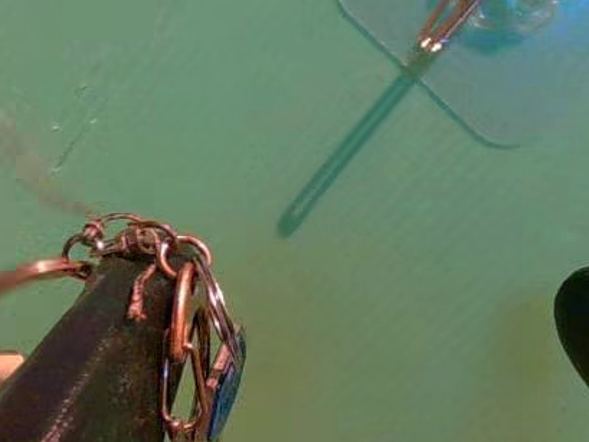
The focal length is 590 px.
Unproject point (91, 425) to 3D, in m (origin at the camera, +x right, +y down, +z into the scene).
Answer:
(-0.022, 0.022, 0.063)

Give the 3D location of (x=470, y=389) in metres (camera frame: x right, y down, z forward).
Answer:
(0.038, 0.036, 0.122)

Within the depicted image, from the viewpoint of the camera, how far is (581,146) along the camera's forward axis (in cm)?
11.2

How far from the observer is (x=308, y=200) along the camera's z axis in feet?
0.40

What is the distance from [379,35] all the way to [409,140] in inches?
0.84

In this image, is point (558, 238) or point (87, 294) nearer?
point (87, 294)

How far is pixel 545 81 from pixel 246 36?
59mm

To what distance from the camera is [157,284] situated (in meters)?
0.08

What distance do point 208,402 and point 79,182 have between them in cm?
6.4

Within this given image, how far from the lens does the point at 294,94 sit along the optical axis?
120mm

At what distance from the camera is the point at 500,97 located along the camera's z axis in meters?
0.11

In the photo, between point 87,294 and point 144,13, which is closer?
point 87,294

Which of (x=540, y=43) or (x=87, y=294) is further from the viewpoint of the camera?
(x=540, y=43)

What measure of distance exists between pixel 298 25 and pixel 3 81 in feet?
0.21

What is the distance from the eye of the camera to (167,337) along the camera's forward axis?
8.1 centimetres

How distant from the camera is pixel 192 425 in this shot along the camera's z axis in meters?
0.09

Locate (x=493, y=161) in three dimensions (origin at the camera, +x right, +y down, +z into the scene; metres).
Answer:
(0.040, -0.012, 0.115)

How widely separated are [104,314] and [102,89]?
0.07 m

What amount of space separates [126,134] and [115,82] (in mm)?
11

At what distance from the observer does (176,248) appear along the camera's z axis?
9.1cm

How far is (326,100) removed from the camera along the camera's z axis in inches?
4.68
